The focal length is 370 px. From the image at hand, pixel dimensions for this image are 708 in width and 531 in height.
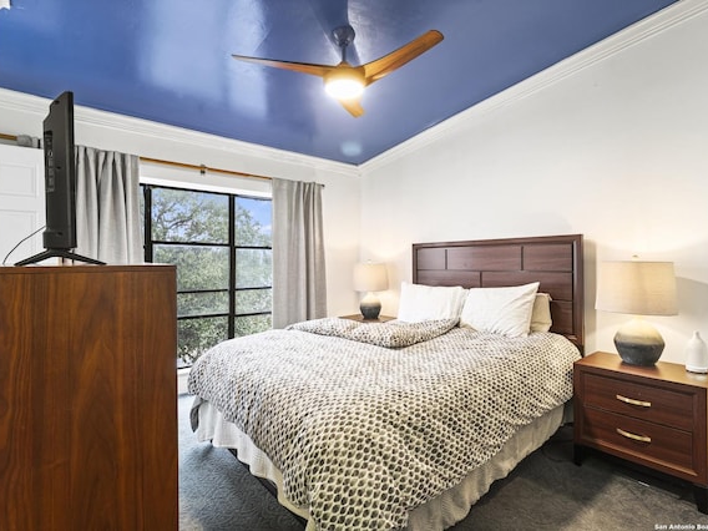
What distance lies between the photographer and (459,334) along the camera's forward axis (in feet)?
8.79

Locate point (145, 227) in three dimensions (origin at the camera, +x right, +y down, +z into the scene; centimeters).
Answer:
(-203, -37, 364)

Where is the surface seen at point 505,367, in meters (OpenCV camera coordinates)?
(0.83, 0.56, 2.00)

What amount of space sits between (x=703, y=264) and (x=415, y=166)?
2.62m

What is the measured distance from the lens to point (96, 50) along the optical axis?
2.33 metres

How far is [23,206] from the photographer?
2.61 m

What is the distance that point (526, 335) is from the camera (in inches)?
102

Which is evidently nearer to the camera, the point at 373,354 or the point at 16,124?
the point at 373,354

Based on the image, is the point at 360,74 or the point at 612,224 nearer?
the point at 360,74

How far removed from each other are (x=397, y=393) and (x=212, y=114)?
289cm

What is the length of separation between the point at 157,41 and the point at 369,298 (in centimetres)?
279

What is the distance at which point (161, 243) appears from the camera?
3.72 meters

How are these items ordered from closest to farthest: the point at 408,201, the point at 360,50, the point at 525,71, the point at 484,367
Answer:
the point at 484,367, the point at 360,50, the point at 525,71, the point at 408,201

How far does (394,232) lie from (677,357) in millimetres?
2773

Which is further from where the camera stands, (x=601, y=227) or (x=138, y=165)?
(x=138, y=165)

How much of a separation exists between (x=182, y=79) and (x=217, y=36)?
588 mm

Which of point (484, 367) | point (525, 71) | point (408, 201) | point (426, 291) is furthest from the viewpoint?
point (408, 201)

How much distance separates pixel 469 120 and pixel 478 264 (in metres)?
1.39

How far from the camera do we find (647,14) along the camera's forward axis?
89.4 inches

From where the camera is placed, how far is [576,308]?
2.67 m

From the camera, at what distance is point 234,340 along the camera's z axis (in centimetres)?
258

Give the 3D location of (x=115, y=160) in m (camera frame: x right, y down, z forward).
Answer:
(-2.02, -0.89, 3.16)

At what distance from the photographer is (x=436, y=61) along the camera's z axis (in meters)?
2.61
